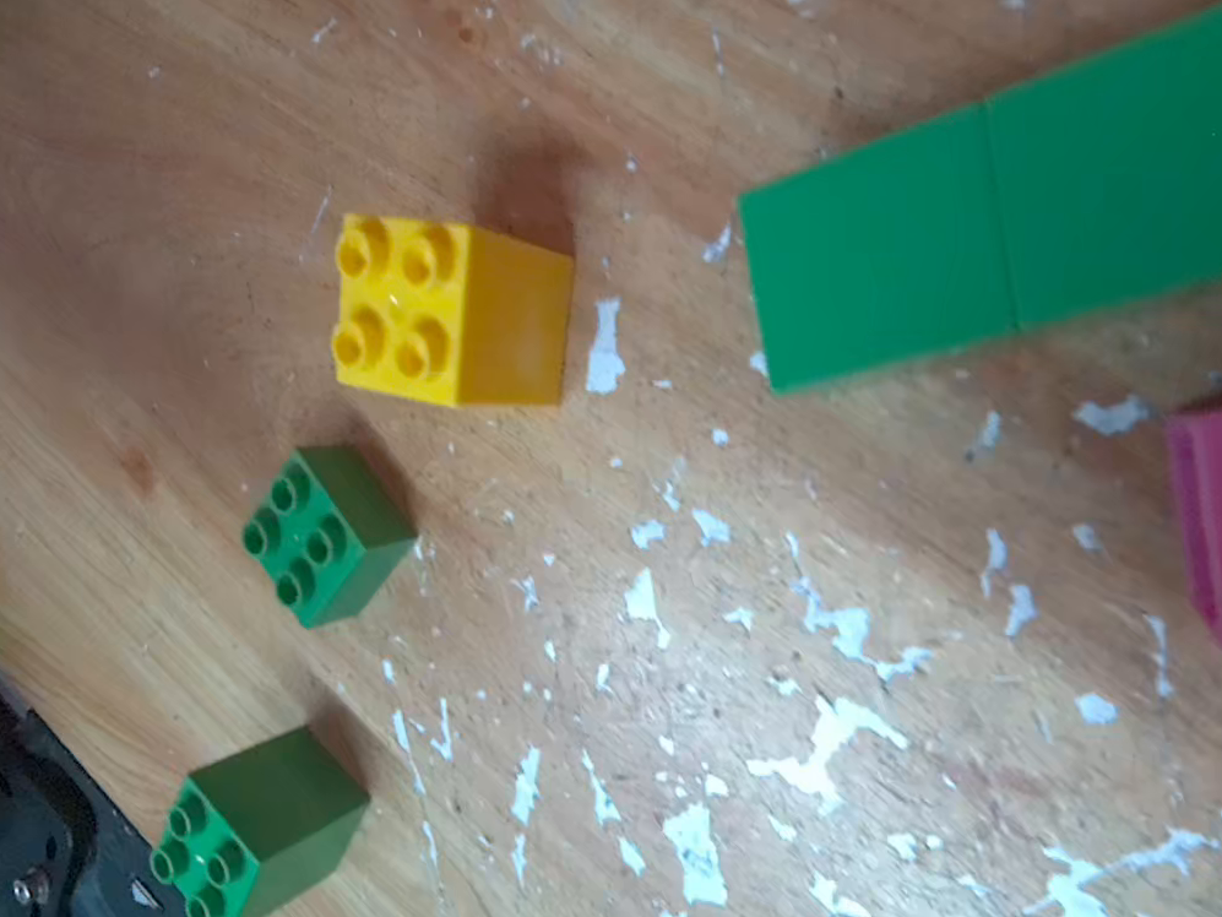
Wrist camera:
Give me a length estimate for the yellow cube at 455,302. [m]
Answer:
0.047 meters
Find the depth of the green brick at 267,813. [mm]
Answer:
219 millimeters
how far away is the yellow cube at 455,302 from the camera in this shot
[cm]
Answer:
15.6 centimeters
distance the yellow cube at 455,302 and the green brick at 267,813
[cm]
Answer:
14.0 centimeters
